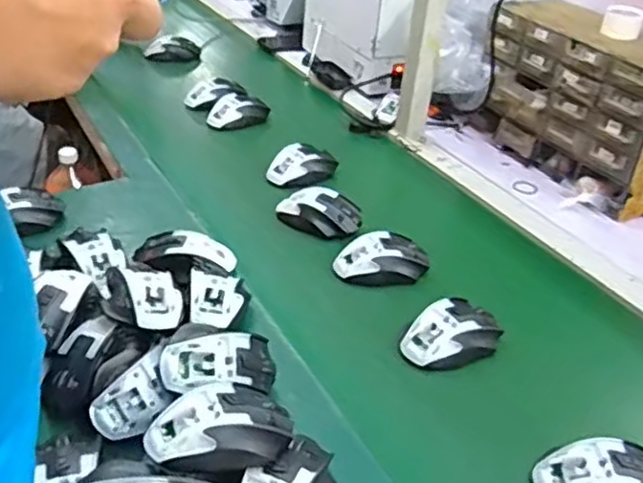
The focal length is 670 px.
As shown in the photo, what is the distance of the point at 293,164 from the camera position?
3.313 feet

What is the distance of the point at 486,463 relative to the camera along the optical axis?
616 millimetres

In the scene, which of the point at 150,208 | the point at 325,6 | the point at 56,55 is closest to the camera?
the point at 56,55

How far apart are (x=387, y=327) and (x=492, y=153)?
52.4 cm

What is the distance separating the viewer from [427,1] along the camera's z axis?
106.1 centimetres

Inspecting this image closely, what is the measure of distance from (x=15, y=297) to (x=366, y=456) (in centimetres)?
35.8

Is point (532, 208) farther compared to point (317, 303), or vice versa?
point (532, 208)

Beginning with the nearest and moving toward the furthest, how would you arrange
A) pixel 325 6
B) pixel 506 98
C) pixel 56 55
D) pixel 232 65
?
pixel 56 55
pixel 506 98
pixel 325 6
pixel 232 65

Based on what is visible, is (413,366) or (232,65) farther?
(232,65)

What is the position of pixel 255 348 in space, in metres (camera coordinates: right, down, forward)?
(-0.061, 0.100, 0.627)

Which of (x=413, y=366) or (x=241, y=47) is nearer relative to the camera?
(x=413, y=366)

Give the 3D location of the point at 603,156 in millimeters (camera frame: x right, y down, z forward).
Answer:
(408, -123, 988)

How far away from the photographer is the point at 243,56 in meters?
1.61

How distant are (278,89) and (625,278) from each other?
0.93 metres

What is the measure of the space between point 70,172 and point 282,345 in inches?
28.14

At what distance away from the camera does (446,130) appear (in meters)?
1.22

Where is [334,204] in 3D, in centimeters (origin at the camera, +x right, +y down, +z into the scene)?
(1.7, -5.1, 91.5)

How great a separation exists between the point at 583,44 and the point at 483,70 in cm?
21.3

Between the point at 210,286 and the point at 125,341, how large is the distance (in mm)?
110

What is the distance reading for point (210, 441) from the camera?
51.2 centimetres

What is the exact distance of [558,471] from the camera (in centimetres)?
59.1

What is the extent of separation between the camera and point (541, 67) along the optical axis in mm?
1062

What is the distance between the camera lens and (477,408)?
26.75 inches
